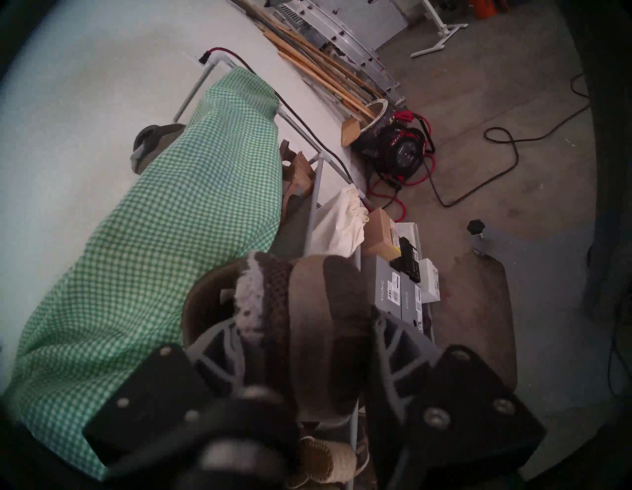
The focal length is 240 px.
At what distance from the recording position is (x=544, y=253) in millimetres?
659

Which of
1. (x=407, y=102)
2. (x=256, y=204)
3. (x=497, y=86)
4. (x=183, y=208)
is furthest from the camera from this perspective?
(x=407, y=102)

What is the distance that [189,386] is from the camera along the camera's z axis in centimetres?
6.2

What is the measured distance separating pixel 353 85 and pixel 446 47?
1.151m

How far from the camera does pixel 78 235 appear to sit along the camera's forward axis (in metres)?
0.412

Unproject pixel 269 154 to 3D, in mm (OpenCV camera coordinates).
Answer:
(-72, -145, 383)

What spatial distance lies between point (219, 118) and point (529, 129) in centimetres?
137.1

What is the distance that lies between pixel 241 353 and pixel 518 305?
0.872 meters

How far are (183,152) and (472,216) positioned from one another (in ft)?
3.647

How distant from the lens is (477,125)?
47.63 inches

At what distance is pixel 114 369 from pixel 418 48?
332.6 centimetres

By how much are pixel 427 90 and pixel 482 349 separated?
191.2cm

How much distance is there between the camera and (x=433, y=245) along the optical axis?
1065 mm

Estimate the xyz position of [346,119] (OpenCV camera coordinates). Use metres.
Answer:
(0.242, -0.913, 1.717)

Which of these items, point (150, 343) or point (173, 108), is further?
point (173, 108)

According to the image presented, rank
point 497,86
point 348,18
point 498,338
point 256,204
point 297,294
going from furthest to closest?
point 348,18
point 497,86
point 498,338
point 256,204
point 297,294

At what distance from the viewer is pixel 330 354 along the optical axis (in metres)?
0.093

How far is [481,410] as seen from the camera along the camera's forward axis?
0.173ft

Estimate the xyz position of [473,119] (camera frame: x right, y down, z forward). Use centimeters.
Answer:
(92.4, -72.1, 125.3)

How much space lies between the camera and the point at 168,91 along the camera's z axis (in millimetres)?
703

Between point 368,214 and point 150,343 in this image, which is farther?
point 368,214

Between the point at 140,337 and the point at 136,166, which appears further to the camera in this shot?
the point at 136,166

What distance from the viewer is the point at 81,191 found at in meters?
0.438
